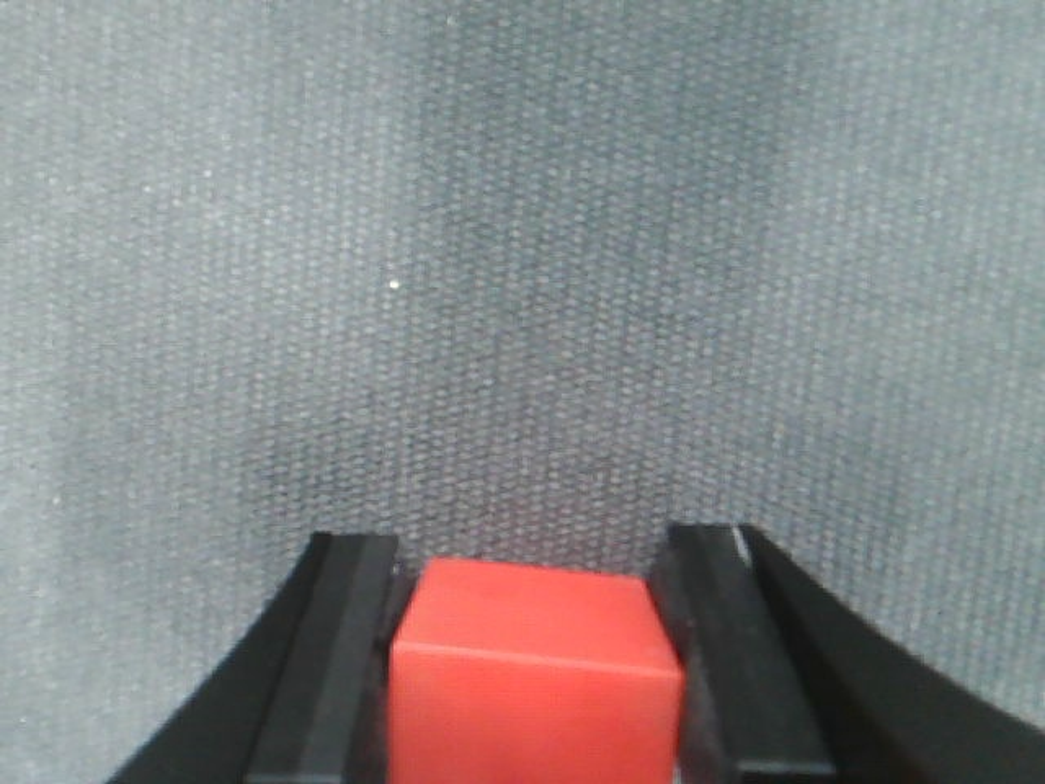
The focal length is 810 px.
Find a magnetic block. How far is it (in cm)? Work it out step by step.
Position in the image: (534, 677)
Edge pixels: (391, 671), (681, 671)
Size in pixels = 681 - 391 = 290 px
Real size ~ 3.3 cm
Depth = focal length * real size / size in pixels = 810 * 3.3 / 290 = 9.2 cm
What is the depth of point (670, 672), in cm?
9.2
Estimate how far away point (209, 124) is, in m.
0.116
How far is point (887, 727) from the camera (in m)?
0.066
